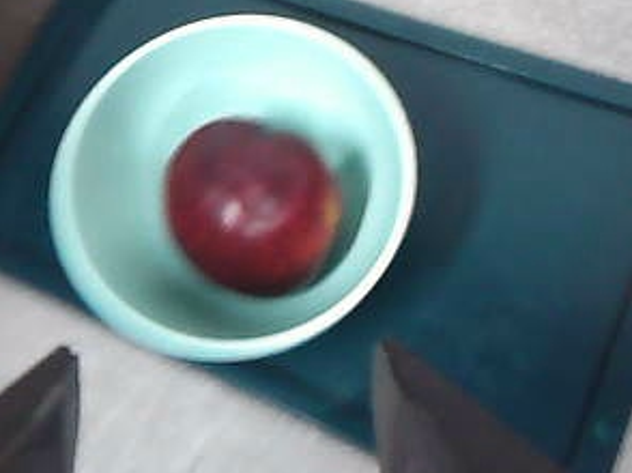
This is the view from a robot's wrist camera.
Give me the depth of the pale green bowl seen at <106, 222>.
Around 338 mm.
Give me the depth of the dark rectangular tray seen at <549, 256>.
Around 356 mm.
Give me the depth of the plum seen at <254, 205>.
Around 313 mm.
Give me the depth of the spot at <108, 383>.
Around 363 mm.
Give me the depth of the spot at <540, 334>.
Around 348 mm.
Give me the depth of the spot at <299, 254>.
Around 323 mm.
